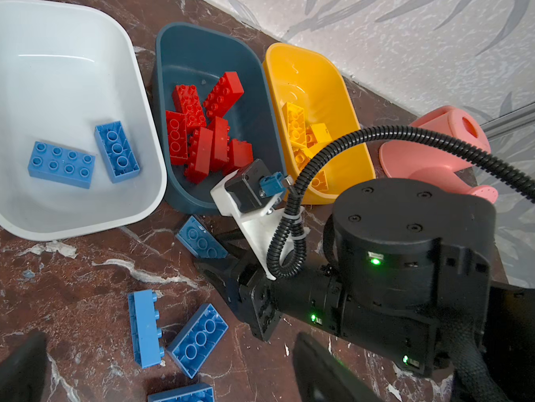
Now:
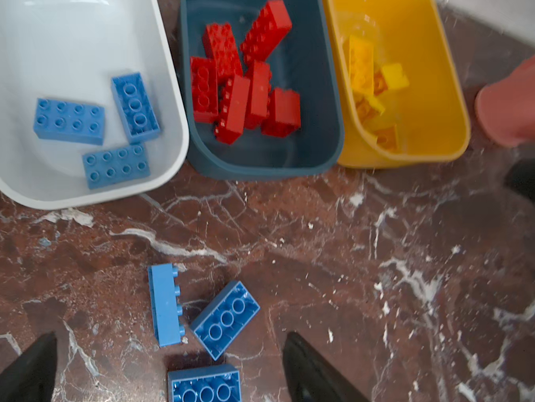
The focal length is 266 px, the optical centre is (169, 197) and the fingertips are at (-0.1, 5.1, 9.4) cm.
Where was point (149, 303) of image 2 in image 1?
[129, 329]
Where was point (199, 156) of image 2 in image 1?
[174, 194]
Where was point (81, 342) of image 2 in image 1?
[64, 372]
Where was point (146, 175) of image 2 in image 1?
[129, 211]
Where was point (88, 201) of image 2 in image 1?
[75, 233]
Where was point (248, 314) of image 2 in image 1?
[218, 333]
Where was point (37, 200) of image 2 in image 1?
[32, 231]
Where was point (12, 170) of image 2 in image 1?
[6, 204]
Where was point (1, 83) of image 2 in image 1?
out of view
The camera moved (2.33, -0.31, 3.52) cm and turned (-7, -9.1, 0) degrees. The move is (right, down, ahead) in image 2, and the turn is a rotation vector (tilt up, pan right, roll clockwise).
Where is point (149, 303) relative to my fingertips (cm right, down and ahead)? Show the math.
Same point in image 1: (129, 329)
Lens distortion: small
With the camera's turn undone = (129, 329) rotated by (7, 9.1, 0) degrees = (173, 289)
Parallax in x = 173 - 149 = 24 px
Pixels from centre = 173 - 169 = 4 px
Depth = (focal length × move right - pixels from centre × move ahead) / parallax = (266 × 2.33 - 4 × 3.52) / 24 = (619.78 - 14.08) / 24 = 605.7 / 24 = 25.2 cm
Right of the camera ≈ -1.9 cm
Down from the camera ≈ 9.4 cm
Offset = (right, down, depth) - fingertips = (-1.9, 9.4, 25.2) - (-0.1, 5.1, 9.4) = (-1.8, 4.3, 15.8) cm
Would the fingertips close on that exact spot? no
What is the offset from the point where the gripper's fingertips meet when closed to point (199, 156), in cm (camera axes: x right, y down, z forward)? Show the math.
Same point in image 1: (174, 194)
Lens distortion: small
With the camera's turn undone = (174, 194) rotated by (7, 9.1, 0) degrees = (217, 161)
Parallax in x = 217 - 199 = 18 px
Pixels from centre = 217 - 169 = 48 px
Depth = (focal length × move right - pixels from centre × move ahead) / parallax = (266 × 2.33 - 48 × 3.52) / 18 = (619.78 - 168.96) / 18 = 450.82 / 18 = 25.0 cm
Right of the camera ≈ 2.8 cm
Down from the camera ≈ -3.6 cm
Offset = (right, down, depth) - fingertips = (2.8, -3.6, 25.0) - (-0.1, 5.1, 9.4) = (2.9, -8.7, 15.6) cm
Would the fingertips close on that exact spot? no
